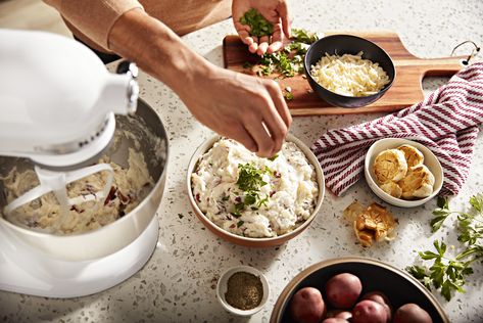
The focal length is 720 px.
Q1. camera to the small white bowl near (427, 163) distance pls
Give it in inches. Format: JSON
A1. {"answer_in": 45.6}

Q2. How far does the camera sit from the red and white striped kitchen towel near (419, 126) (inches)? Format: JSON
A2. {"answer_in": 46.9}

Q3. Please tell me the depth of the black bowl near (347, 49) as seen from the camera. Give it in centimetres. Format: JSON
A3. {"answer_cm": 128.1}

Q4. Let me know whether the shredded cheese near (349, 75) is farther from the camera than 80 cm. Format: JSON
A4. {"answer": true}

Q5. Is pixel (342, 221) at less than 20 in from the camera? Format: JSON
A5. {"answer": false}

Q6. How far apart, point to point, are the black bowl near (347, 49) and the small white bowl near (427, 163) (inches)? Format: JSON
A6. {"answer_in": 10.3}

